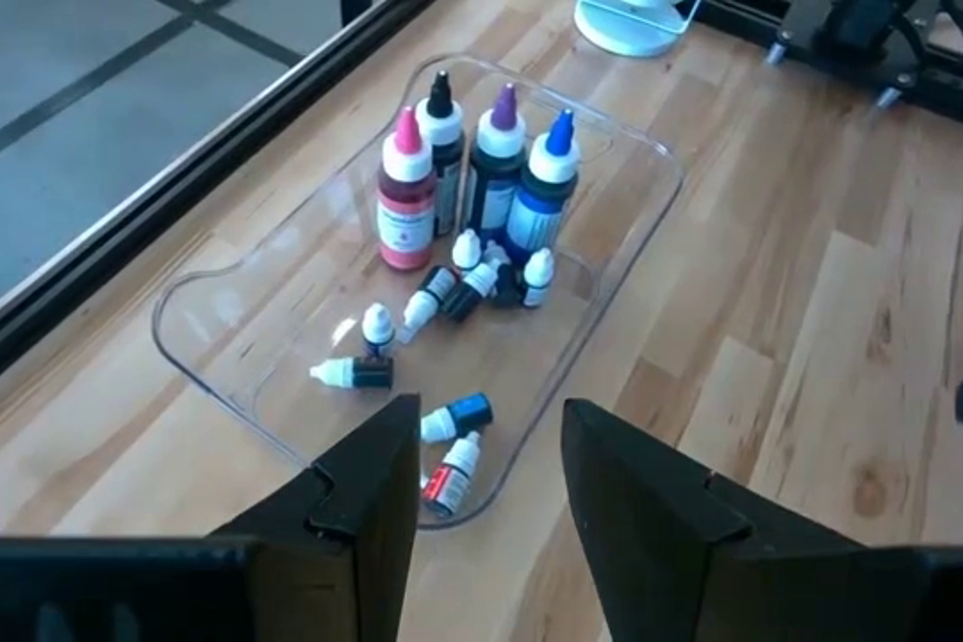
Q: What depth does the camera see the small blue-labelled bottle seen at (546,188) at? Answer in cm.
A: Around 33.6cm.
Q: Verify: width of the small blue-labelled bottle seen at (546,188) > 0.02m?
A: Yes.
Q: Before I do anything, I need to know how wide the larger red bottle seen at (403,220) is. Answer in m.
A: About 0.032m.
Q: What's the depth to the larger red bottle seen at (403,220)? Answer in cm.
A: About 34.9cm from the camera.
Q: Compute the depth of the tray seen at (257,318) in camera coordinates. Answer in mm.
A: About 370mm.
